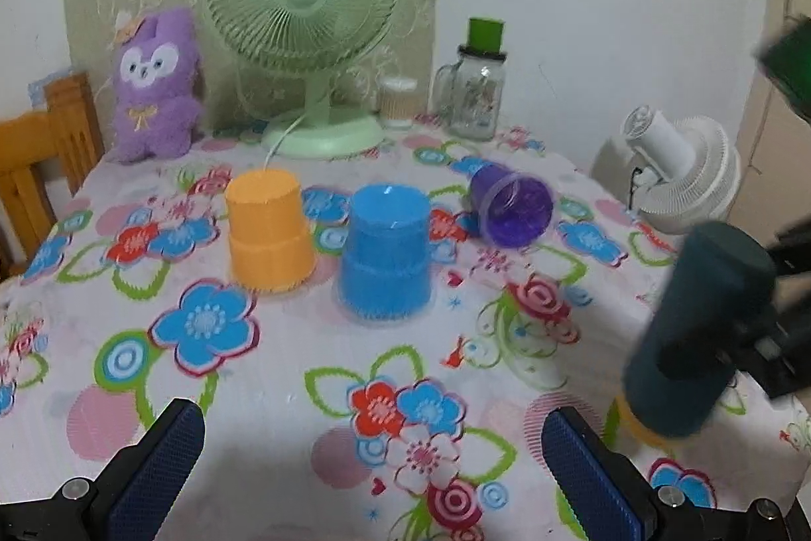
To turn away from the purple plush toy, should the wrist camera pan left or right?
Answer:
right
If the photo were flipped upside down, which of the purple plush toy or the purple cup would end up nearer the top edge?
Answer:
the purple cup
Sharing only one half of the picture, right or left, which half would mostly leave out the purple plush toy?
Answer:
right
